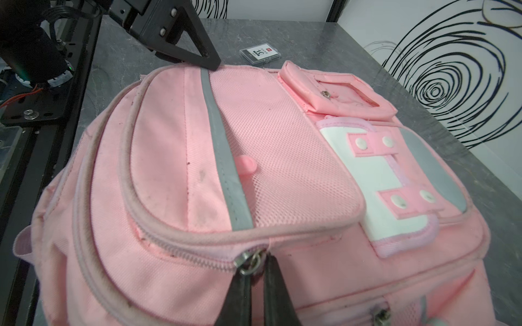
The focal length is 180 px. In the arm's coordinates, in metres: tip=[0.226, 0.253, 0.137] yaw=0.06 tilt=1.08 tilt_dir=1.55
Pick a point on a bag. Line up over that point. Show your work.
Bag: at (232, 166)
Where the gripper would land: (252, 265)
Error right in the picture ≈ -0.014 m
Error up in the picture ≈ 0.050 m
Picture right, in the arm's axes = (cos(yaw), sin(yaw)) = (cos(0.06), sin(0.06)) = (0.998, 0.060)
Picture up, in the arm's axes = (-sin(yaw), cos(yaw)) = (-0.060, 0.998)
Move = error right × picture right + error up × picture up = -0.014 × (0.998, 0.060) + 0.050 × (-0.060, 0.998) = (-0.017, 0.049) m
Goal = tip + move = (0.226, 0.253) + (-0.017, 0.049) = (0.209, 0.302) m
Length of the move = √((-0.017)² + 0.049²) = 0.052 m
Lined up before the move (within 0.02 m)? 0.052 ≥ 0.02, so no
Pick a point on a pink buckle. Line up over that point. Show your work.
Pink buckle: at (412, 200)
Where the gripper would land: (252, 265)
Error right in the picture ≈ 0.144 m
Error up in the picture ≈ 0.052 m
Picture right, in the arm's axes = (cos(yaw), sin(yaw)) = (cos(0.06), sin(0.06)) = (0.998, 0.060)
Picture up, in the arm's axes = (-sin(yaw), cos(yaw)) = (-0.060, 0.998)
Move = error right × picture right + error up × picture up = 0.144 × (0.998, 0.060) + 0.052 × (-0.060, 0.998) = (0.141, 0.061) m
Goal = tip + move = (0.226, 0.253) + (0.141, 0.061) = (0.367, 0.314) m
Length of the move = √(0.141² + 0.061²) = 0.154 m
Lined up before the move (within 0.02 m)? 0.154 ≥ 0.02, so no
